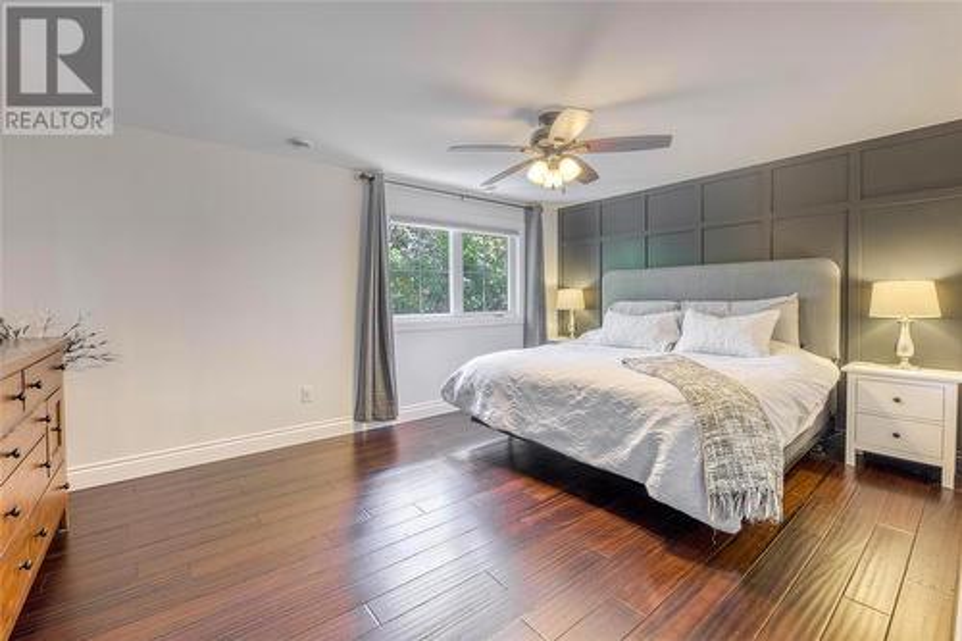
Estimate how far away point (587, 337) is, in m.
4.148
